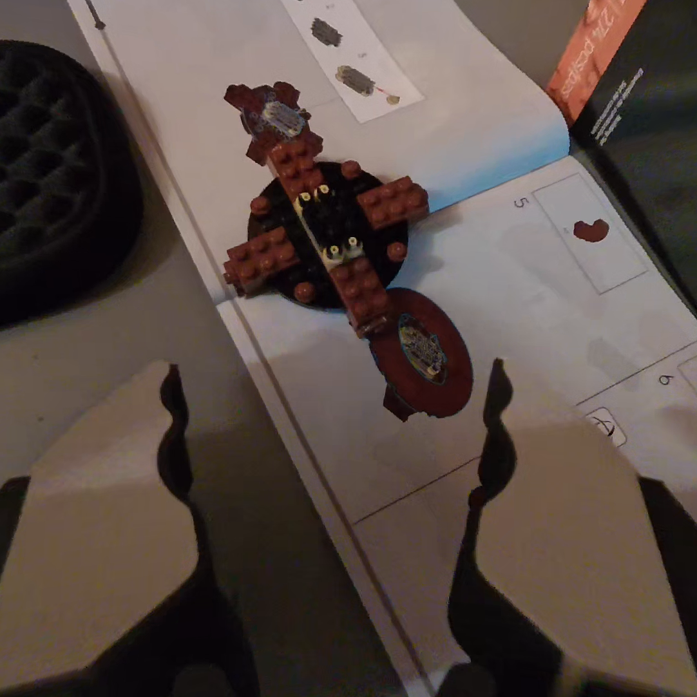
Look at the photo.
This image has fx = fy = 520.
**Question:** Say how far the surface at <47, 118> is from the surface at <633, 262>. Tell me briefly.
**Answer:** Around 253 mm.

**Question:** For this image, determine the depth of the surface at <47, 118>. Answer in a sentence.
**Answer:** I'd say 221 mm.

**Question:** What is the distance between the surface at <131, 310> and the surface at <476, 290>, measured point to point? Answer in a sentence.
**Answer:** My estimate is 140 mm.

**Question:** The surface at <298, 212> to the surface at <22, 105>, how far? Answer in a sentence.
**Answer:** It comes to 120 mm.

**Question:** Estimate depth: the surface at <131, 310>. Tell me briefly.
**Answer:** 207 mm or so.

**Question:** How far is the surface at <402, 328> from me, looking through this camera? Tell me briefly.
**Answer:** 211 mm.

**Question:** How far from the camera would you say the surface at <633, 262> is? Tell me briefly.
**Answer:** Approximately 231 mm.

